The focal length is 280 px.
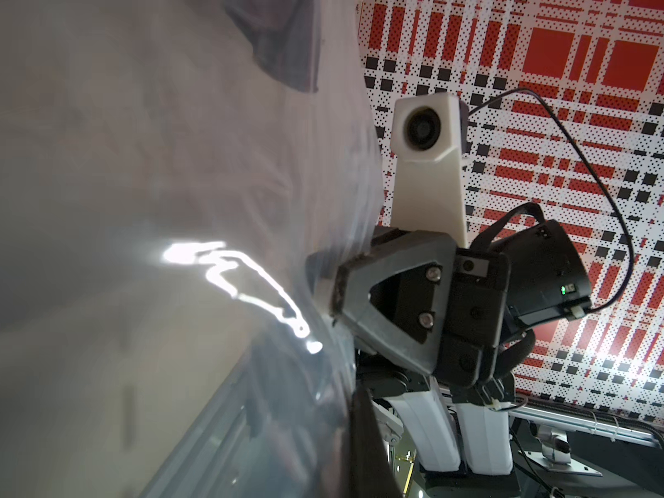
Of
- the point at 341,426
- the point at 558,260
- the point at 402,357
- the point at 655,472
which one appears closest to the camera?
the point at 341,426

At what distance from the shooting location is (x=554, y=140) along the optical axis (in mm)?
498

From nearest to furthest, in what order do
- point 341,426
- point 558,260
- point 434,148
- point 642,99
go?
1. point 341,426
2. point 434,148
3. point 558,260
4. point 642,99

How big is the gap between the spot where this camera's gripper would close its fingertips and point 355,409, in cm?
1.5

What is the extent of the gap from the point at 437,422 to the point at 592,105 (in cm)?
58.0

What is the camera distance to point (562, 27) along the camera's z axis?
1.499 ft

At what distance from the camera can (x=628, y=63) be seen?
0.46 meters

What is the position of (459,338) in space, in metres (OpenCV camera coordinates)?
(0.065, 0.042, 0.139)

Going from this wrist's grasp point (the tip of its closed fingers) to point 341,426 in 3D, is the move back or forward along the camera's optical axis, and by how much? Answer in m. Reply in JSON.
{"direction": "back", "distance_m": 0.020}

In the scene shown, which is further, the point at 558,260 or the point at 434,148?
the point at 558,260

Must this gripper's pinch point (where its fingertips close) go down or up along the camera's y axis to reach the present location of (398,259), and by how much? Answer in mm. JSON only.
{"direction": "up", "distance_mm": 45}

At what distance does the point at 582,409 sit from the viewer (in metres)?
0.62

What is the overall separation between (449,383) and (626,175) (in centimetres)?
64.7

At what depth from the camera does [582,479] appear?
53.3cm

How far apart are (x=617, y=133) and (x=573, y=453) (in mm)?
663

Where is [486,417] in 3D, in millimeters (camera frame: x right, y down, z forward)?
(171, 175, 301)

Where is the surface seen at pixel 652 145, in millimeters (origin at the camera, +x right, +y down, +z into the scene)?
(593, -178, 479)

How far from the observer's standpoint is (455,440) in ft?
1.14

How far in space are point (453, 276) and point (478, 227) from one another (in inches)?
18.68

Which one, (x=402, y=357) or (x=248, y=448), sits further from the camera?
(x=402, y=357)

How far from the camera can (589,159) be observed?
0.50 metres

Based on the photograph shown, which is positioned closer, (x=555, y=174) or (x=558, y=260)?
(x=558, y=260)

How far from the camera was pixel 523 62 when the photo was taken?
1.568ft

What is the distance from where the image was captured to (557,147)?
0.50m

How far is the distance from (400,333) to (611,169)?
652 mm

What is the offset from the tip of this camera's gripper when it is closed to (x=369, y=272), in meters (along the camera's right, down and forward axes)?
(0.009, -0.041, 0.008)

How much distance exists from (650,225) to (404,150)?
2.243ft
